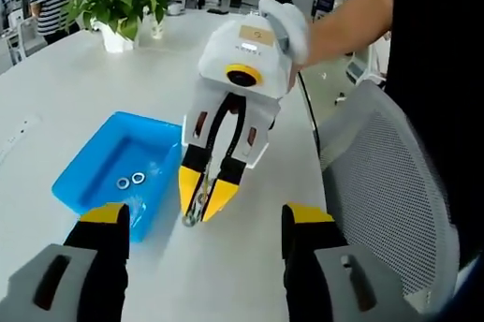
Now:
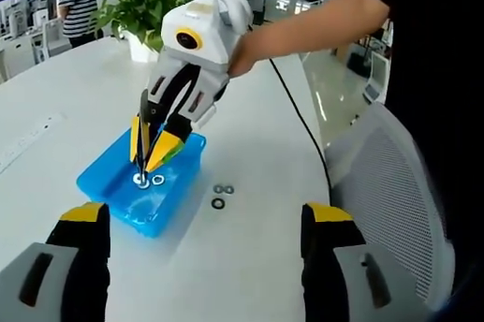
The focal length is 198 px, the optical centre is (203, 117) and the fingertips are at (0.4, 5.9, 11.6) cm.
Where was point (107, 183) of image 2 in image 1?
[84, 188]
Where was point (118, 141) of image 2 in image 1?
[92, 140]
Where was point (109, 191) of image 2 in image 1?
[87, 196]
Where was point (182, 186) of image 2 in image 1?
[163, 182]
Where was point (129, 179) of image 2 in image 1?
[108, 181]
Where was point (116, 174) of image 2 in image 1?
[93, 177]
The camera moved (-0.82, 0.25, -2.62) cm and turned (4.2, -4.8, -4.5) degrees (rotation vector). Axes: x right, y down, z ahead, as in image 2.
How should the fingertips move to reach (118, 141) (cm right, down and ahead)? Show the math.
Match in image 1: (92, 140)
Lens distortion: too large to triangulate
Depth ≈ 27.7 cm
Right of the camera ≈ -12.8 cm
Down from the camera ≈ 3.6 cm
From the fingertips = (right, down, depth) − fingertips = (-12.8, 3.6, 27.7) − (0.4, 5.9, 11.6) = (-13.2, -2.3, 16.1) cm
Would the fingertips close on that exact spot? no
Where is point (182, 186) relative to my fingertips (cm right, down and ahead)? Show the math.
Match in image 1: (163, 182)
Lens distortion: small
Corrected for the turn = (163, 182) rotated by (-4.2, 4.8, 4.5) degrees = (174, 195)
Shift in y = 195 − 186 = 9 px, too small to triangulate
Depth ≈ 25.4 cm
Right of the camera ≈ -2.9 cm
Down from the camera ≈ 9.3 cm
From the fingertips = (right, down, depth) − fingertips = (-2.9, 9.3, 25.4) − (0.4, 5.9, 11.6) = (-3.3, 3.4, 13.8) cm
Would the fingertips close on that exact spot? no
